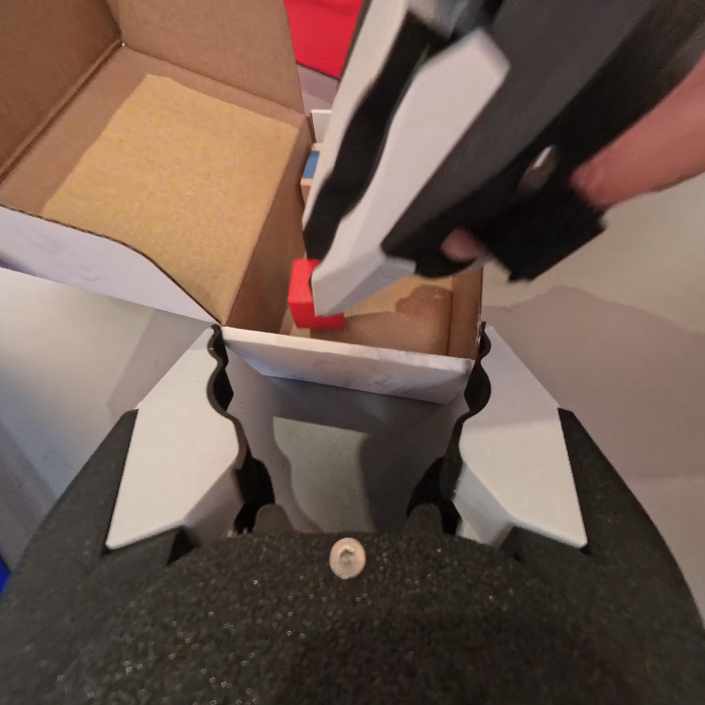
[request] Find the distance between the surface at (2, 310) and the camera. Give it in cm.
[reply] 20.3cm
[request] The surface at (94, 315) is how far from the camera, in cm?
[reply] 19.6cm
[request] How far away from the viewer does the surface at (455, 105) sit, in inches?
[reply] 2.2in
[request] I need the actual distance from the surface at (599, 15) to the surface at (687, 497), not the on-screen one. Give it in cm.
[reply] 19.0cm
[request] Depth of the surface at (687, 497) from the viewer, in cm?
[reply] 13.5cm
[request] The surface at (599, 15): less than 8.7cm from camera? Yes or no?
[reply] yes
